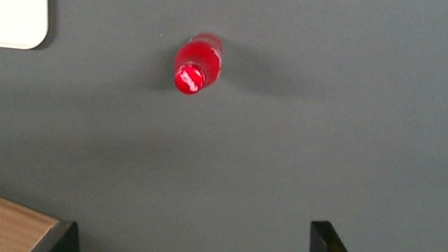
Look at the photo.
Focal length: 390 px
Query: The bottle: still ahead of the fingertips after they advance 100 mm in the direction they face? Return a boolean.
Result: True
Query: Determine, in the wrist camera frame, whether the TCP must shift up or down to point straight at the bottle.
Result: Up.
